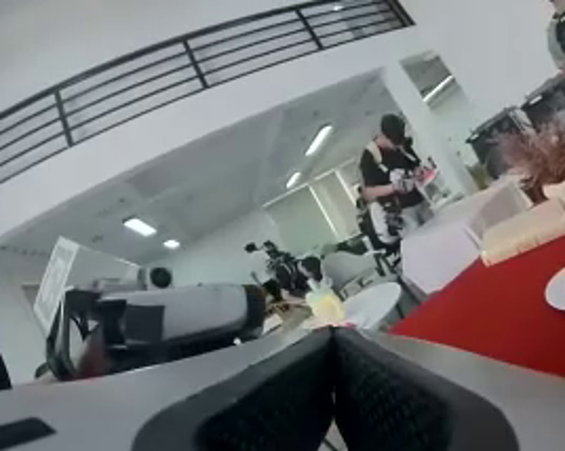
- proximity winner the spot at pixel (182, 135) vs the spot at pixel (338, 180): the spot at pixel (182, 135)
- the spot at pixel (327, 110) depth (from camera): 4.05 m
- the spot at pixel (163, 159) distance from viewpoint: 3.25 m
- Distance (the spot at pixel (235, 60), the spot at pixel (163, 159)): 1.39 m
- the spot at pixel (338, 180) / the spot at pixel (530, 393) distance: 5.76 m
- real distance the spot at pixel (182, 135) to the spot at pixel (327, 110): 1.96 m
